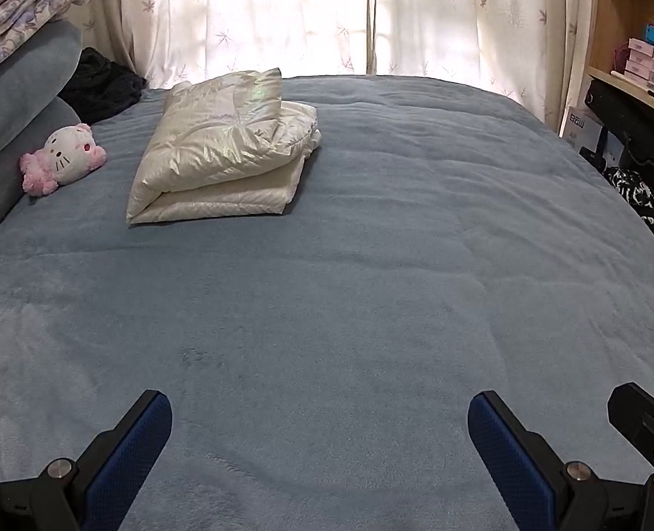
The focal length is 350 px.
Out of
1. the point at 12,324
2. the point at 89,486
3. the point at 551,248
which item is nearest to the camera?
the point at 89,486

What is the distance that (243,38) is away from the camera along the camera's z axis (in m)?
1.20

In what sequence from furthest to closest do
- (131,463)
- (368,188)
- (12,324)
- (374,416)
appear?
(368,188), (12,324), (374,416), (131,463)

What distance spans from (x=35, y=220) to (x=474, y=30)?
5.333 feet

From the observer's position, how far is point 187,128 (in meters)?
0.53

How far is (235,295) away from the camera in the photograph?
405 mm

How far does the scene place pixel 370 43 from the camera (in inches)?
48.81

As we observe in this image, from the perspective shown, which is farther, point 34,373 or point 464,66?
point 464,66

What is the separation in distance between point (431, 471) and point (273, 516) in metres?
0.13

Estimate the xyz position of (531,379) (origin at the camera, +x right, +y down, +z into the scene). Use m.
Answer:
(0.218, 0.115, 0.316)

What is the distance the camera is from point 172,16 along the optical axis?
1.03 m

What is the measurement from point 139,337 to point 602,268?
2.228 feet

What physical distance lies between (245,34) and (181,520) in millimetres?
1523

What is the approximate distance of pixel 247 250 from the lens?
0.47 m

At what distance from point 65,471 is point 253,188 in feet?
1.61

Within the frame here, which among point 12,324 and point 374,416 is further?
point 12,324

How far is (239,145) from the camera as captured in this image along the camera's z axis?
1.560 ft

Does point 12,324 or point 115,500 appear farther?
point 12,324

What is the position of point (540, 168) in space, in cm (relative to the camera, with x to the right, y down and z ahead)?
(50.6, -24.0, 71.2)

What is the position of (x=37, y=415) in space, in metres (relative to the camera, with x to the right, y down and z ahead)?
(-0.315, 0.156, 0.263)

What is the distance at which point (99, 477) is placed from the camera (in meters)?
0.06

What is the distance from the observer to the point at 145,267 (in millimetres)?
445

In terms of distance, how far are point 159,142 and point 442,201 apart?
0.48 m
